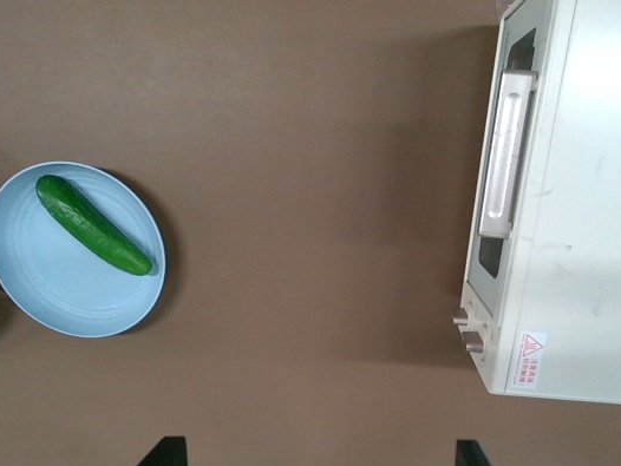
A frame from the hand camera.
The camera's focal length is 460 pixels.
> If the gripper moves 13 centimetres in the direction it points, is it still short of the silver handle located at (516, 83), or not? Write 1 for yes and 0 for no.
1
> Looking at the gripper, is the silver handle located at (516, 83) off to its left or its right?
right
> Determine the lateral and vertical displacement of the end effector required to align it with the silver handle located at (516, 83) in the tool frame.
13.3 centimetres right; 18.4 centimetres up
